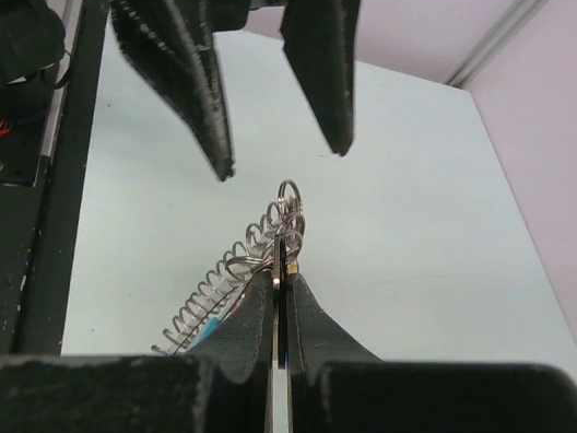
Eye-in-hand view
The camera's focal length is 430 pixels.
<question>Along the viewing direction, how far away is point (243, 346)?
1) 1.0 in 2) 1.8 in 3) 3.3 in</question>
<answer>3)</answer>
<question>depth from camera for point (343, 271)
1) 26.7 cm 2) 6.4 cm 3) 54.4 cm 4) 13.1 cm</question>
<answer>3)</answer>
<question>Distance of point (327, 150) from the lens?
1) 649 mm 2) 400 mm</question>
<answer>1)</answer>
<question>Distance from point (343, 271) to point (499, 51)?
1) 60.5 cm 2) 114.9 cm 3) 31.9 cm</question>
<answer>1)</answer>
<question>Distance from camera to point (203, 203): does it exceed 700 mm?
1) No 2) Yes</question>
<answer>1)</answer>
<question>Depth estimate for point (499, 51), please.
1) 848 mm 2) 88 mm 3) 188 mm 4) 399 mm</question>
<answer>1)</answer>
